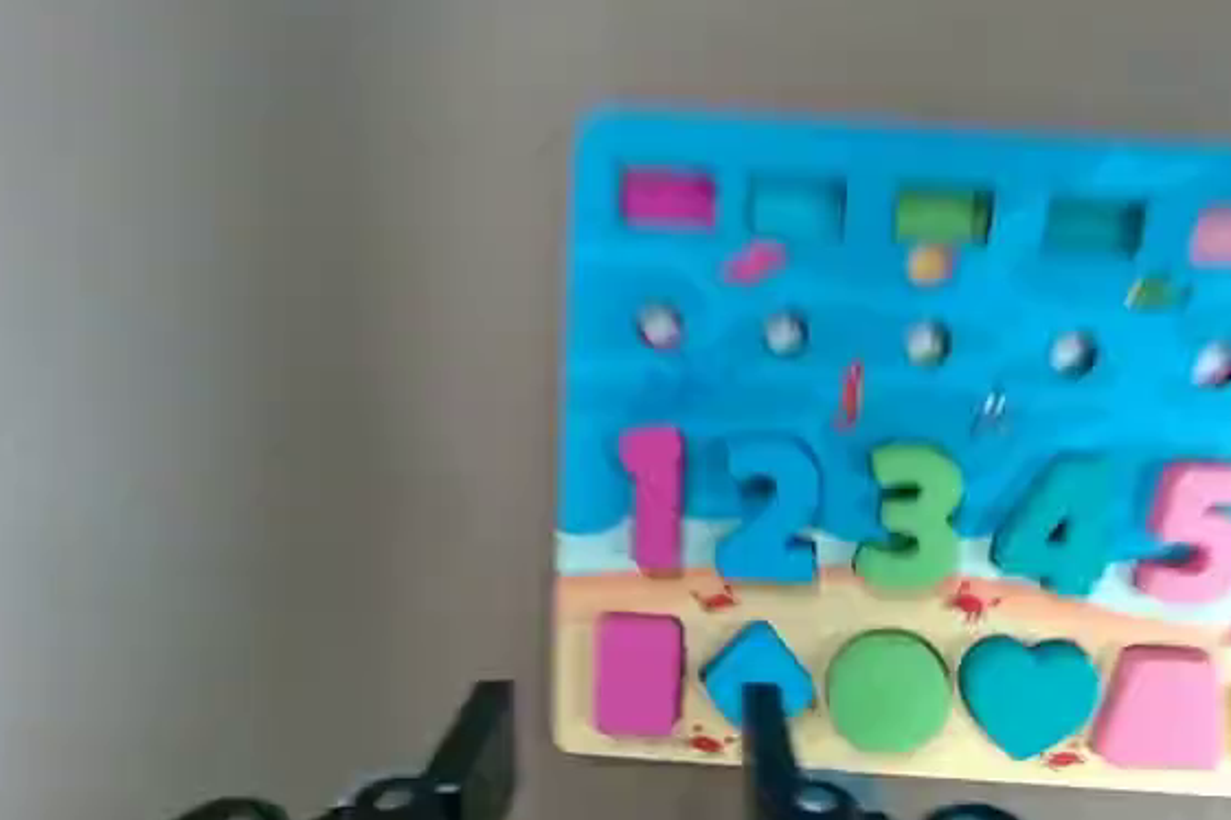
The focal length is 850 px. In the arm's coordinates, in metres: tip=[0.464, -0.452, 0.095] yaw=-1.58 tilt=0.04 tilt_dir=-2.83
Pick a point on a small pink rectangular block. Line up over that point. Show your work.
Small pink rectangular block: at (639, 654)
Spot straight below the gripper: (646, 580)
Error right in the picture ~ -0.002 m
Error up in the picture ~ -0.020 m
Picture right, in the arm's axes = (cos(yaw), sin(yaw)) = (cos(-1.58), sin(-1.58)) = (-0.009, -1.000)
Picture up, in the arm's axes = (-sin(yaw), cos(yaw)) = (1.000, -0.009)
Move = error right * picture right + error up * picture up = -0.002 * (-0.009, -1.000) + (-0.020) * (1.000, -0.009) = (-0.020, 0.002) m
New position = tip + move = (0.464, -0.452) + (-0.020, 0.002) = (0.444, -0.450) m
Distance to move = sqrt((-0.020)**2 + 0.002**2) = 0.02010 m
Lined up already (within 0.02 m)? 0.02010 >= 0.02, so no
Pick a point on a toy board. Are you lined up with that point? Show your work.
Toy board: at (966, 441)
Spot straight below the gripper: (646, 580)
Error right in the picture ~ 0.086 m
Error up in the picture ~ 0.040 m
Picture right, in the arm's axes = (cos(yaw), sin(yaw)) = (cos(-1.58), sin(-1.58)) = (-0.009, -1.000)
Picture up, in the arm's axes = (-sin(yaw), cos(yaw)) = (1.000, -0.009)
Move = error right * picture right + error up * picture up = 0.086 * (-0.009, -1.000) + 0.040 * (1.000, -0.009) = (0.039, -0.086) m
New position = tip + move = (0.464, -0.452) + (0.039, -0.086) = (0.503, -0.538) m
Distance to move = sqrt(0.039**2 + (-0.086)**2) = 0.094 m
Lined up (within 0.02 m)? 0.094 >= 0.02, so no
